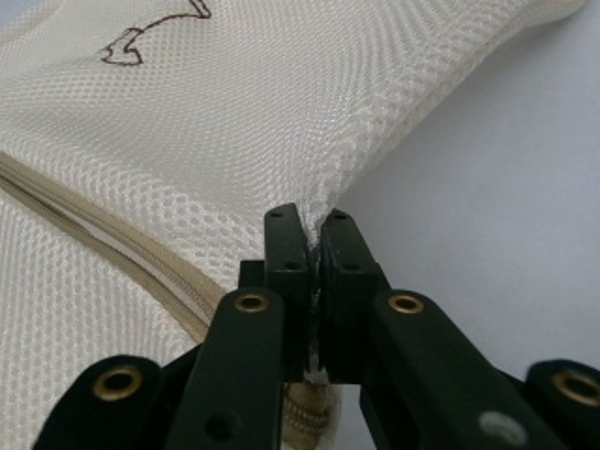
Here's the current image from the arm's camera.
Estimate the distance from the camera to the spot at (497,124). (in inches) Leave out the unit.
6.9
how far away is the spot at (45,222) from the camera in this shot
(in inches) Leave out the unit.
6.2
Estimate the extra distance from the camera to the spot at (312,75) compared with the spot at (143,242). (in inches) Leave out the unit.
2.9
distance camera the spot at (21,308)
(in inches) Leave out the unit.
5.6
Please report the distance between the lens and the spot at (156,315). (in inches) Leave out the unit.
4.5
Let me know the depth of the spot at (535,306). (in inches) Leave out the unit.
5.3
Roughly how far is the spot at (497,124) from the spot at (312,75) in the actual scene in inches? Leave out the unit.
3.4
